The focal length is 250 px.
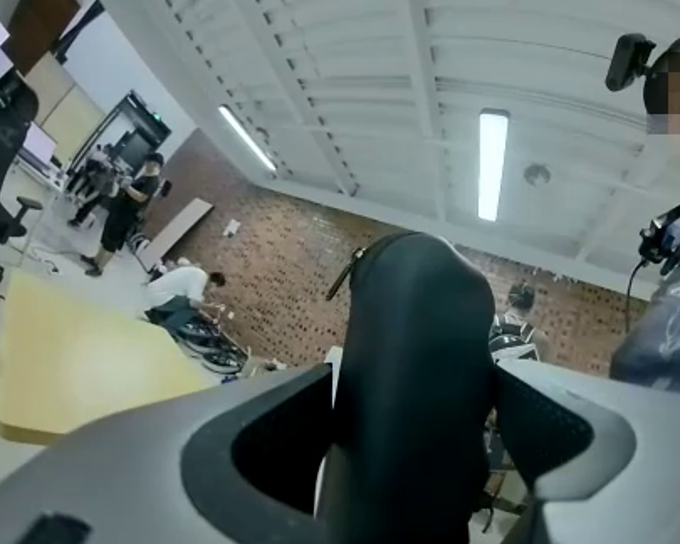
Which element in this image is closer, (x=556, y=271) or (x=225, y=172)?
(x=556, y=271)

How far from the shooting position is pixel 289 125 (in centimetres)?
305.1

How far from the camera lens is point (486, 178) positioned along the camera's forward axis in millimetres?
1580

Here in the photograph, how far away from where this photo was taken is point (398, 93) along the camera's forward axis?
1782mm

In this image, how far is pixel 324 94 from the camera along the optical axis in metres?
2.259

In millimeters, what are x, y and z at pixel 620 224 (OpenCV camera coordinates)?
(2440, -356, 1363)

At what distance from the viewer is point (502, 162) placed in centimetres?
134.4

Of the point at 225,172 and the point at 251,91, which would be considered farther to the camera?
the point at 225,172

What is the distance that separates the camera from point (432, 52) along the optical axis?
4.239 ft

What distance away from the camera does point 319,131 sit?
2.777 metres

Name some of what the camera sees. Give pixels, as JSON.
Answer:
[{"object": "table", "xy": [78, 370]}, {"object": "case", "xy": [408, 308]}]

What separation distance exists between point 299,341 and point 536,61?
3.459 metres

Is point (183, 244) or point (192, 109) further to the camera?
point (183, 244)

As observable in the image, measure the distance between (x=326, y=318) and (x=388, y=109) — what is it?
7.718ft

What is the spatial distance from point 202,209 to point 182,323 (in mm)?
3127

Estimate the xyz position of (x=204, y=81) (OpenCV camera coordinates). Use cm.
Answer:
(-204.9, -250.6, 294.2)

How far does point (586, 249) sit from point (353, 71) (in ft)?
9.403

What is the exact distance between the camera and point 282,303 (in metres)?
3.447
